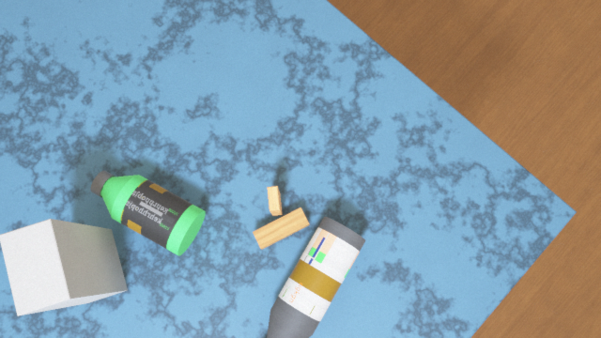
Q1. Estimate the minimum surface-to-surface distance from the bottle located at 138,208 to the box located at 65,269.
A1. 1.6 cm.

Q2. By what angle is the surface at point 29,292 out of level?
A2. 0°.

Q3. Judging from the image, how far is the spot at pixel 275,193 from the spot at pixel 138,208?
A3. 15.7 cm.

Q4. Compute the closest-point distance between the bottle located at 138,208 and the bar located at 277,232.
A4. 6.1 cm.

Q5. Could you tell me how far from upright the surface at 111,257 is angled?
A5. 0°.

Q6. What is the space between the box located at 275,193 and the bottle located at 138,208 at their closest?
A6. 7.9 cm.

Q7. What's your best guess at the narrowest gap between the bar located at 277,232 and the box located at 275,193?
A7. 0.4 cm.

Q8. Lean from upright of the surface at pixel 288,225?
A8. 90°.

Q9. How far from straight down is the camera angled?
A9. 10°.

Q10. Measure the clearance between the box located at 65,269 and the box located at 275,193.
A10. 19.4 cm.

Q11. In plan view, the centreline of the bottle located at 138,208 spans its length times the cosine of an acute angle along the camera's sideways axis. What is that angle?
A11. 29°.

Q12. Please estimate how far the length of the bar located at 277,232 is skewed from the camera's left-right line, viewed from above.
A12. 27°.

